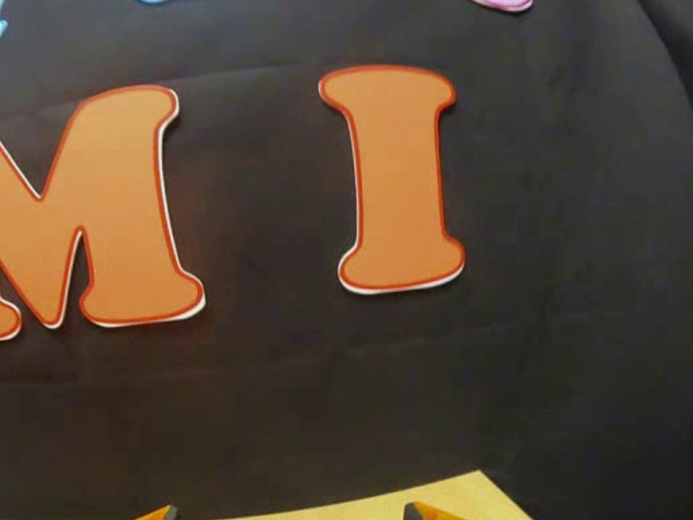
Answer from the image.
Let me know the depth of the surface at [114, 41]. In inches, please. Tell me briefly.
That's 16.9 in.

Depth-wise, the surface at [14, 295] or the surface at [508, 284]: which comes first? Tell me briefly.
The surface at [14, 295].

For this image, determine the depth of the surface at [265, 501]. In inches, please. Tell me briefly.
Around 20.8 in.

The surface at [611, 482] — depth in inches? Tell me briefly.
It's about 21.0 in away.

